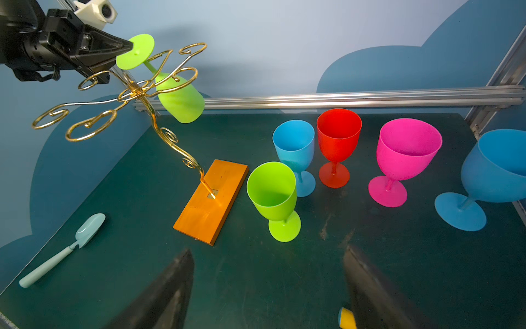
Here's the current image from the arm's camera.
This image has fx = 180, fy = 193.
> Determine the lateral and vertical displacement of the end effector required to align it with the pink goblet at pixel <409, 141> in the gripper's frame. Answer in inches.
right by 11 inches, then down by 2 inches
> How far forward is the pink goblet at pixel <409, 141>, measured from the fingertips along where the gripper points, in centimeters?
25 centimeters
